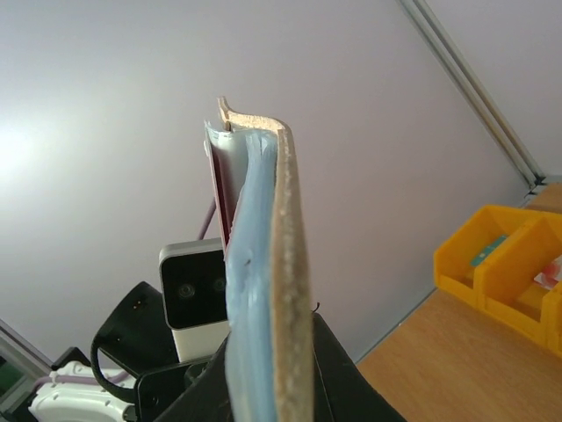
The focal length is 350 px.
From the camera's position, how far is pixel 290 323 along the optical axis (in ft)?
0.238

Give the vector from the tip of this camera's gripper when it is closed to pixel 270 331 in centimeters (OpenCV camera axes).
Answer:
(-0.2, -0.8, -2.4)

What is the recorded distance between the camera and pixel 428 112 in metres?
0.713

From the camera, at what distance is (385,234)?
0.734 metres

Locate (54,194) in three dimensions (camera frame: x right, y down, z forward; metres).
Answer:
(-0.411, -0.025, 0.627)

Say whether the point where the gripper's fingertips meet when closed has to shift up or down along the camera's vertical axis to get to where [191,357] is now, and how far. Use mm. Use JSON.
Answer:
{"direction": "down", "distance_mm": 44}

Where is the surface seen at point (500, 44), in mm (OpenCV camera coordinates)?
(385, -284, 592)

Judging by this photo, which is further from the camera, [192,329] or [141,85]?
[141,85]

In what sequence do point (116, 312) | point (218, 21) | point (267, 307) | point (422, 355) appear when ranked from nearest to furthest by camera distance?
1. point (267, 307)
2. point (116, 312)
3. point (422, 355)
4. point (218, 21)

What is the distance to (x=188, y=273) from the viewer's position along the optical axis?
0.177m

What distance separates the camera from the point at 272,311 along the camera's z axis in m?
0.073

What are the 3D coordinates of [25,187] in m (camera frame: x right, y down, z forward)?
(-0.457, -0.038, 0.618)

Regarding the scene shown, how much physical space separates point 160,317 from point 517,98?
730 millimetres

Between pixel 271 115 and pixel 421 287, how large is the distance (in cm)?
49.2

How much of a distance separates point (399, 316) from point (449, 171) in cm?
33.5

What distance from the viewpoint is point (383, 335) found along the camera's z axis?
76.4 centimetres

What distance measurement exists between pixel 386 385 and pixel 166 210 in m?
0.507

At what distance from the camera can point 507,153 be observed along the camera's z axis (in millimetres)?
747

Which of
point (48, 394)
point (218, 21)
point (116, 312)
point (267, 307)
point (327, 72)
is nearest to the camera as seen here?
point (267, 307)

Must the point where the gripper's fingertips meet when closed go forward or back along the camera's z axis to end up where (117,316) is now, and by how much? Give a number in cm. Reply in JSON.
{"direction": "forward", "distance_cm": 14.6}

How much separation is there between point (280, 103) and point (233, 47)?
13.4 centimetres

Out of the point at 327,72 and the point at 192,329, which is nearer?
the point at 192,329

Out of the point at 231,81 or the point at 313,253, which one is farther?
the point at 313,253

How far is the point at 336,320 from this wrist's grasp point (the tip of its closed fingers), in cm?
69.2

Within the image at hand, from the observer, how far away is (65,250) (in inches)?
25.38

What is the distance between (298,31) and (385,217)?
411mm

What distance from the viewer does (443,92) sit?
0.712 meters
